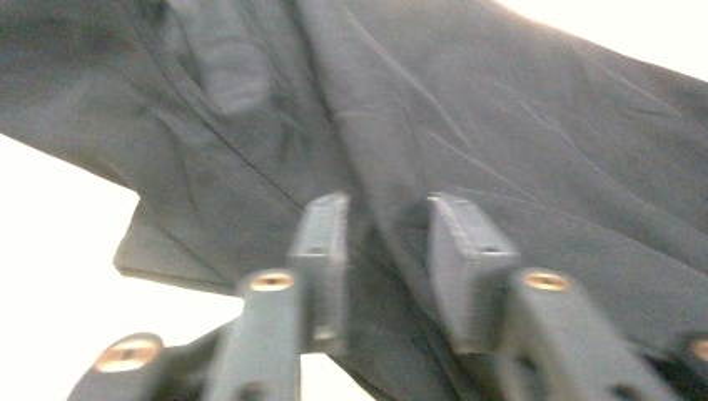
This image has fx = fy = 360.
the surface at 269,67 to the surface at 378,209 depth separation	3.5 centimetres
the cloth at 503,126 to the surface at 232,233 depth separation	5.1 centimetres
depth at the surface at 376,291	12.1 centimetres
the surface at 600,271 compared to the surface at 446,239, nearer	The surface at 446,239
